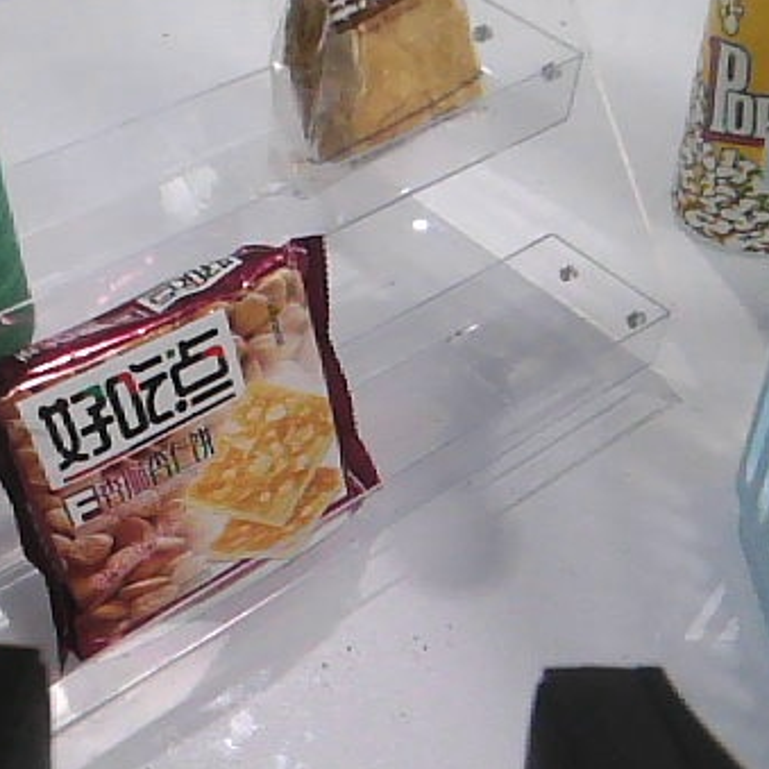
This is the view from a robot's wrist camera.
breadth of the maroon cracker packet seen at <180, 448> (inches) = 5
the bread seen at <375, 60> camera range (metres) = 0.44
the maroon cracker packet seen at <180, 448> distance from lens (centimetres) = 40
